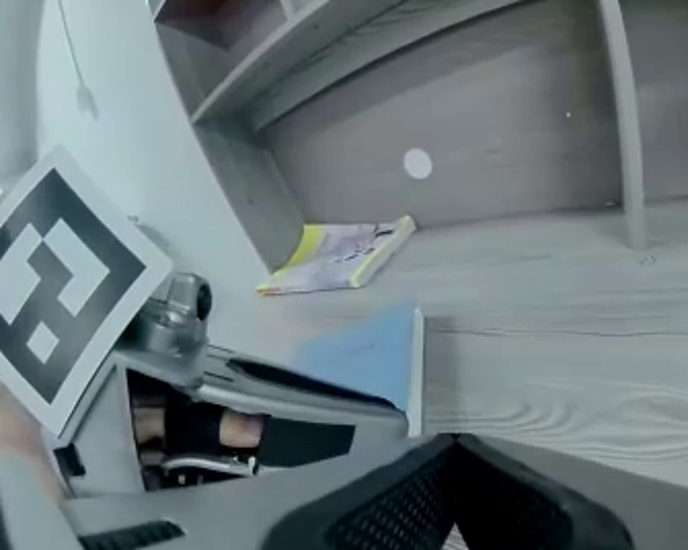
Work out how far the notebook at (x=360, y=349) is from the camera's viewpoint.
Estimated at 30.9 centimetres.
Could you estimate how far point (x=397, y=413) is from the camera?
I'd estimate 14.7 centimetres.
How far back from the lens is point (x=547, y=444)?
Estimated at 13.2 centimetres.
From this vantage point, how far off is point (x=337, y=62)?
Roughly 43.0 centimetres.
